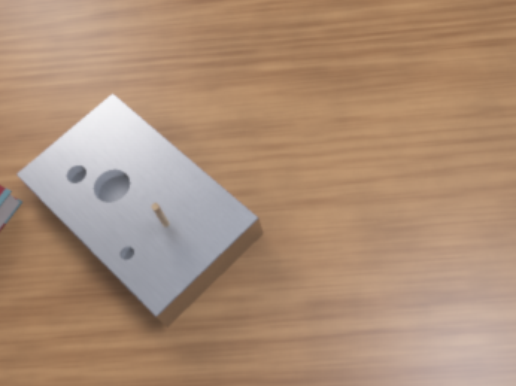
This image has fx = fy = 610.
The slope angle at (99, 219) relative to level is 0°.
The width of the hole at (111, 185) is 2.8 centimeters.
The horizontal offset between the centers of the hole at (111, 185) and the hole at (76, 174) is 3.1 centimeters.
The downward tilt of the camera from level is 61°.
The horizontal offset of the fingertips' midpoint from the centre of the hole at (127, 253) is 21.5 centimeters.
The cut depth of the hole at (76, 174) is 0.9 centimeters.
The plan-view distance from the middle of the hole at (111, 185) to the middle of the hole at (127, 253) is 5.8 centimeters.
